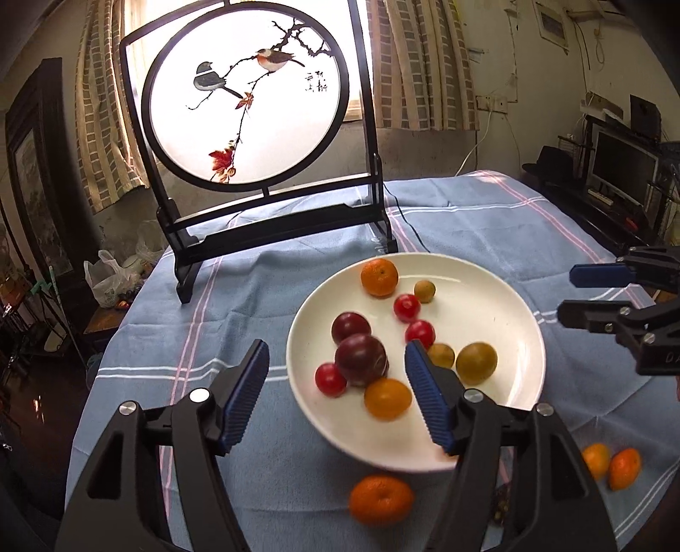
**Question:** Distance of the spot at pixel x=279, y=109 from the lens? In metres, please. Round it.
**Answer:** approximately 0.30 m

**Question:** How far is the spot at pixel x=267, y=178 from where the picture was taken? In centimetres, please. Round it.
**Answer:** approximately 36 cm

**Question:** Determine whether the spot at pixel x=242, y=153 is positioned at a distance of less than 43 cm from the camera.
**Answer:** yes

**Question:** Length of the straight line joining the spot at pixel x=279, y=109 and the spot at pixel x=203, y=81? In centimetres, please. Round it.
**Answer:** approximately 12 cm

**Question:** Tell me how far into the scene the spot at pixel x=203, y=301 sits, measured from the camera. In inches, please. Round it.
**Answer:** approximately 14 in

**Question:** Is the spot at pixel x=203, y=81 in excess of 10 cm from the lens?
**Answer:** yes

